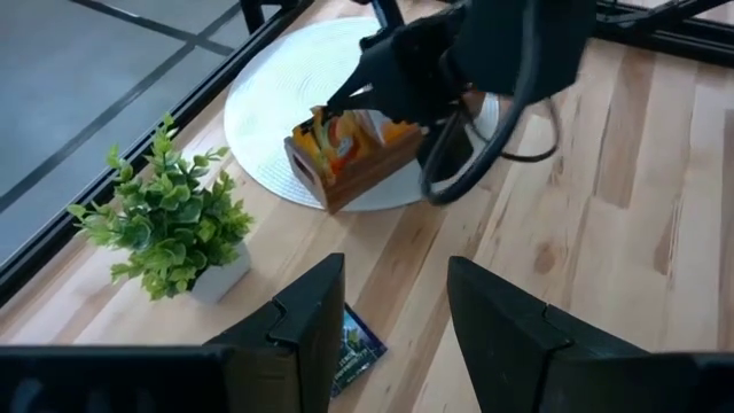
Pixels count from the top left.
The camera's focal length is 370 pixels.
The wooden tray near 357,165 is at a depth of 39.5 cm.
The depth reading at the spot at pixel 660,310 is 35.1 cm.
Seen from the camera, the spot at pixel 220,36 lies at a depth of 218.4 cm.
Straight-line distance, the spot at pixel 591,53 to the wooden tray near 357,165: 42.3 cm.
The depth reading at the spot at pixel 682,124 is 47.1 cm.
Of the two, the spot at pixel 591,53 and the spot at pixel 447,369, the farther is the spot at pixel 591,53.
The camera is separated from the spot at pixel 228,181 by 28.4 cm.
